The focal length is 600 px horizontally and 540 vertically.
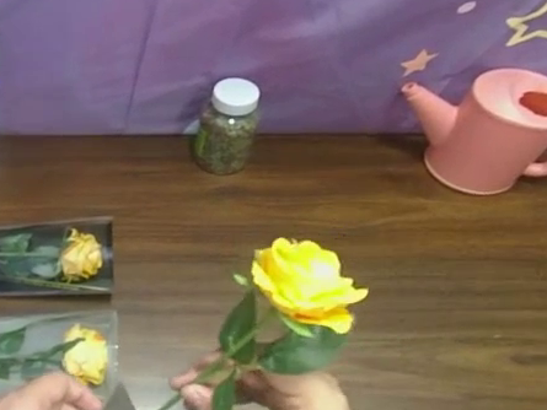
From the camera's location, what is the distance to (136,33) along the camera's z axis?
56.4 centimetres

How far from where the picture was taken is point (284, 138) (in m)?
0.758

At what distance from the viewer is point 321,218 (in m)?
0.697

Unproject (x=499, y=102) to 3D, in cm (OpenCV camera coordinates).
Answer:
(21.0, -11.2, 69.0)

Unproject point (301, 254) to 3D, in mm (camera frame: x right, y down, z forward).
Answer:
(13, 27, 313)

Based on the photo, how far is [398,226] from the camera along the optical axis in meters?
0.712

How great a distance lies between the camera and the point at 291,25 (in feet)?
1.954

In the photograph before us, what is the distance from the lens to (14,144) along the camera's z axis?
68.5cm

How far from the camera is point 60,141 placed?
2.289ft

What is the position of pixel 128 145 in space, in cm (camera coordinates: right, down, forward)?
(-16.8, -8.0, 71.4)

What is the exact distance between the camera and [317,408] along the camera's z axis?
354 mm

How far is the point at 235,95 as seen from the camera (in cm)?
64.5

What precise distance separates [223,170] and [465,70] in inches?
10.59
